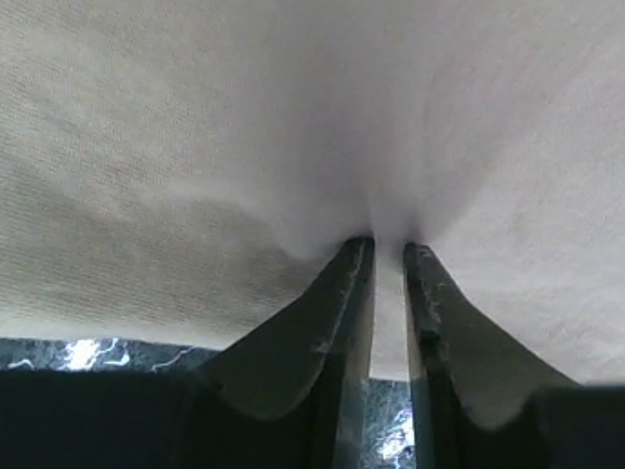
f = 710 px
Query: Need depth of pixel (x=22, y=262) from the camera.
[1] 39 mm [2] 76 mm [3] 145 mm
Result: [3]
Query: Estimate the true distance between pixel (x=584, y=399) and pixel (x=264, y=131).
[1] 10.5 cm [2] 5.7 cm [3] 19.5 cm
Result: [1]
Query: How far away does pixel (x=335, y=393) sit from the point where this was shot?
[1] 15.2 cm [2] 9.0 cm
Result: [2]
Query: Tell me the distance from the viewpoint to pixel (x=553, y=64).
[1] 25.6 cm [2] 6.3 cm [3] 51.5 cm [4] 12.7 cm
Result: [4]
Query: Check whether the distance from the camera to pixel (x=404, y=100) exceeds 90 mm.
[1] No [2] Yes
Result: [2]
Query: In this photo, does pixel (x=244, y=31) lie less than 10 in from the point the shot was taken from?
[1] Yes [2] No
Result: [1]
